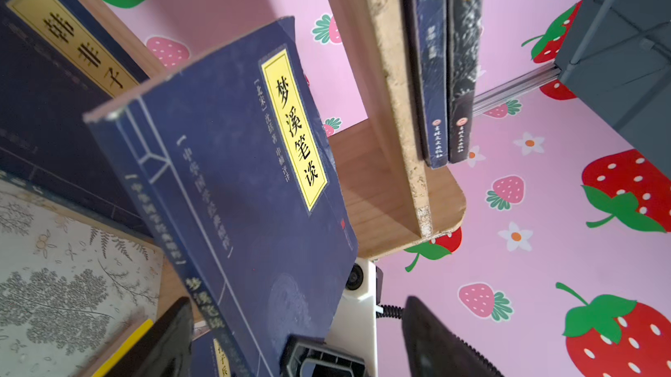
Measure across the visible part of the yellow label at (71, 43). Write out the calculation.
Real size ≈ 2.5 cm
Opposite edges: (61, 53), (86, 29)
Size in the image = √((86 − 61)² + (53 − 29)²) = 35 px
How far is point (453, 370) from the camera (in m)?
0.062
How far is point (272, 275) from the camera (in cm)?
14.3
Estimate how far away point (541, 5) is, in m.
0.590
